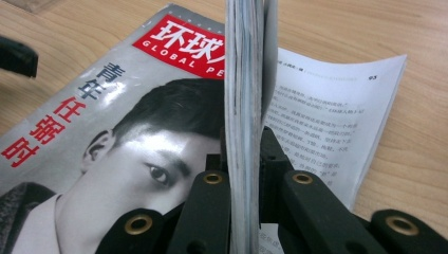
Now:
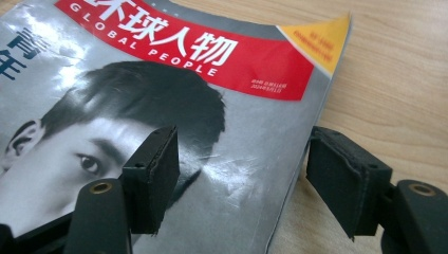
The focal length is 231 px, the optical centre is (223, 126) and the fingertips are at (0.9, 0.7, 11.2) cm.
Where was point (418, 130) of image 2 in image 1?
[424, 154]
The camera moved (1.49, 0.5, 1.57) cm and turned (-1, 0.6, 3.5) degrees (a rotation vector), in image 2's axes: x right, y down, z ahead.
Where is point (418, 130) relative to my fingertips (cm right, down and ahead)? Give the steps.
In image 1: (424, 154)
Lens distortion: small
Without the rotation = (424, 154) rotated by (1, -0.6, -3.5) degrees = (421, 138)
Disparity in y = 138 - 130 = 8 px, too small to triangulate
Estimated depth ≈ 12.1 cm
Right of the camera ≈ 10.4 cm
Down from the camera ≈ 0.2 cm
From the fingertips = (right, down, depth) - fingertips = (10.4, 0.2, 12.1) - (0.9, 0.7, 11.2) = (9.5, -0.5, 0.9) cm
Between the fingers? no
